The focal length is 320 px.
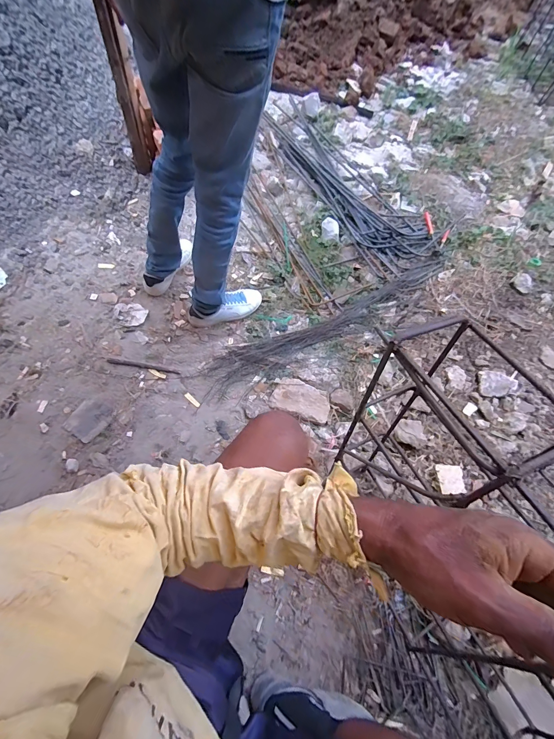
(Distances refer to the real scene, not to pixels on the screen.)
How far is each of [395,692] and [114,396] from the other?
3.269 feet

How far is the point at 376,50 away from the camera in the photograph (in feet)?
6.308

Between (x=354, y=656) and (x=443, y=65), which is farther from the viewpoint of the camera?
(x=443, y=65)

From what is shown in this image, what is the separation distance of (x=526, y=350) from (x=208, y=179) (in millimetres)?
1114

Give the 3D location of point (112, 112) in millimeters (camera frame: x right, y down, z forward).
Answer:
(-787, -1231, 1543)

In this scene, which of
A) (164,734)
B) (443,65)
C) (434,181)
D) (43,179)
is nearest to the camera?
(164,734)

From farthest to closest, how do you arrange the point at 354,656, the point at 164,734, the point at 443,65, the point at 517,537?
1. the point at 443,65
2. the point at 354,656
3. the point at 164,734
4. the point at 517,537

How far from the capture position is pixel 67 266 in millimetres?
1127

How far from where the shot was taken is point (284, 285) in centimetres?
118.2

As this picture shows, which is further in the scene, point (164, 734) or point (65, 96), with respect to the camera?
point (65, 96)

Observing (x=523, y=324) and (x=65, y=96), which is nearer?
(x=523, y=324)

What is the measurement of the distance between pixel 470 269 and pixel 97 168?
1.604m

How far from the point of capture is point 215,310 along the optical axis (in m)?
1.045

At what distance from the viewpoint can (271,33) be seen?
1.533ft

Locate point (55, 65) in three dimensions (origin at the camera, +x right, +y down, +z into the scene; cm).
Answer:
(-103.9, -142.8, 151.3)

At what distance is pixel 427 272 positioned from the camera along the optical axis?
1.211 meters

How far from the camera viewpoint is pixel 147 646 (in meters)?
0.355

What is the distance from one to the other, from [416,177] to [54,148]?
5.220 feet

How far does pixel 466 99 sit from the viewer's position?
5.703 feet

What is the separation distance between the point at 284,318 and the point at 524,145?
60.34 inches

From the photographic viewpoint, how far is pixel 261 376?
103.0 centimetres

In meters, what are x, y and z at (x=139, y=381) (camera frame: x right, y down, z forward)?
(-0.415, 0.037, 0.969)

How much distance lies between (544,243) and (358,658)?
159.7cm
